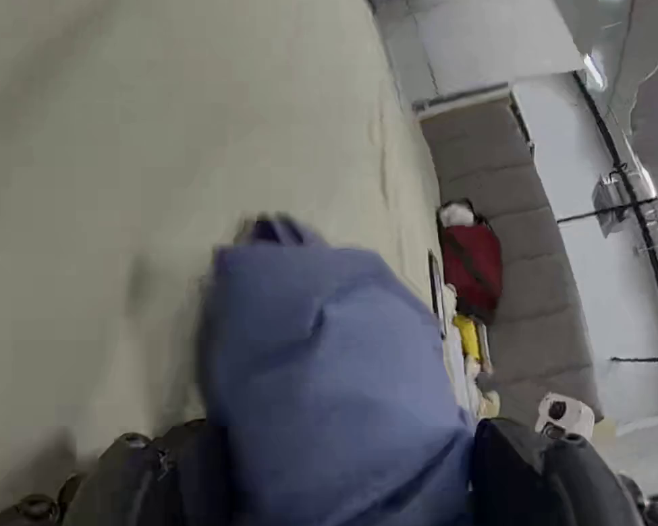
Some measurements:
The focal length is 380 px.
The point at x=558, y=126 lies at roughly 6.09 m from the camera.
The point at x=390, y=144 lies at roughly 0.56 m from the camera.
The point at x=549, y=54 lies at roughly 2.33 m from the camera.
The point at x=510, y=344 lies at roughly 0.92 m from the camera.
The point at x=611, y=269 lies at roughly 5.24 m from the camera.
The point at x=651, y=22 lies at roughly 4.34 m from the camera.
